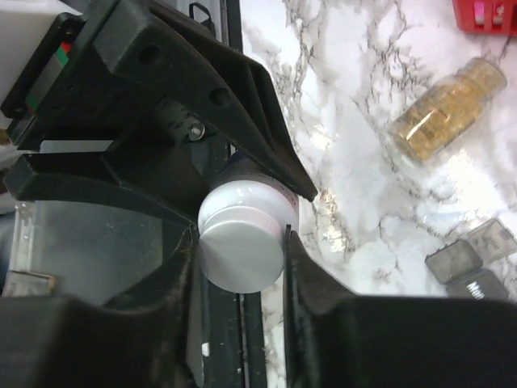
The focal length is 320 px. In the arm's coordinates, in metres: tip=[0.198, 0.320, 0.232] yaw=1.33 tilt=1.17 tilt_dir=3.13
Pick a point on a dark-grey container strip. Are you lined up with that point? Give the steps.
Dark-grey container strip: pixel (472, 259)
Where the gripper would land if lowered straight down: (354, 256)
Gap right in the picture ≈ 0.107 m
Gap up in the picture ≈ -0.008 m
Picture right, in the arm's axes = (cos(yaw), sin(yaw)) = (cos(1.33), sin(1.33)) = (0.238, 0.971)
Picture up, in the arm's axes = (-sin(yaw), cos(yaw)) = (-0.971, 0.238)
Move = gap right × picture right + gap up × picture up = 0.107 × (0.238, 0.971) + (-0.008) × (-0.971, 0.238) = (0.033, 0.102) m
Target = tip + move = (0.198, 0.320) + (0.033, 0.102) = (0.231, 0.422) m
Distance to move = √(0.033² + 0.102²) = 0.107 m
Lined up (within 0.02 m)? 0.107 ≥ 0.02, so no
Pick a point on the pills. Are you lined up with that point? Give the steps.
Pills: pixel (449, 109)
Where the gripper would land if lowered straight down: (354, 256)
Gap right in the picture ≈ 0.104 m
Gap up in the picture ≈ 0.119 m
Picture right, in the arm's axes = (cos(yaw), sin(yaw)) = (cos(1.33), sin(1.33)) = (0.238, 0.971)
Picture up, in the arm's axes = (-sin(yaw), cos(yaw)) = (-0.971, 0.238)
Move = gap right × picture right + gap up × picture up = 0.104 × (0.238, 0.971) + 0.119 × (-0.971, 0.238) = (-0.091, 0.129) m
Target = tip + move = (0.198, 0.320) + (-0.091, 0.129) = (0.107, 0.449) m
Distance to move = √((-0.091)² + 0.129²) = 0.158 m
Lined up (within 0.02 m)? 0.158 ≥ 0.02, so no
